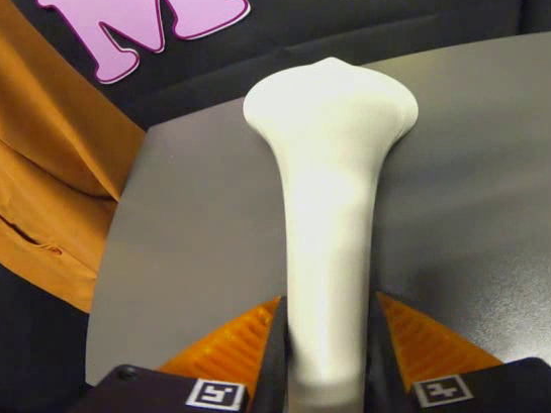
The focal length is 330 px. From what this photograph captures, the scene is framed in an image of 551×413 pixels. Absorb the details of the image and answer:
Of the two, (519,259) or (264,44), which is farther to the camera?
(264,44)

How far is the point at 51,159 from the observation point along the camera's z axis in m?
0.231

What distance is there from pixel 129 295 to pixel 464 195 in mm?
245

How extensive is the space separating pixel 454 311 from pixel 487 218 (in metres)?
0.060

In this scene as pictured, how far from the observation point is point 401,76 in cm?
22.1

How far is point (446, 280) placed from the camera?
0.146m

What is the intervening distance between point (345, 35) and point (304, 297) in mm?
554

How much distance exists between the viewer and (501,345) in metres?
0.116

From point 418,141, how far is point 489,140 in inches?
1.85

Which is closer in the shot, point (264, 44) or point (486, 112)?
point (486, 112)

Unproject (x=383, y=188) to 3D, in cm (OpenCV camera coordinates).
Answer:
(6.4, -1.2, 18.8)

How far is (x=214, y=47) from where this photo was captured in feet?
1.791

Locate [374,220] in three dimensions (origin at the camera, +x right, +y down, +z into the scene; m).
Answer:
(0.056, 0.010, 0.182)

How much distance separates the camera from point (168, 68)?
0.587m

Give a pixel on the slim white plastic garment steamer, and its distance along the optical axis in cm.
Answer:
[330, 208], 14.8 cm

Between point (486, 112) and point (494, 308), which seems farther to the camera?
point (486, 112)

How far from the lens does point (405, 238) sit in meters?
0.167

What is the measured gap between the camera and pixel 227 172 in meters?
0.250
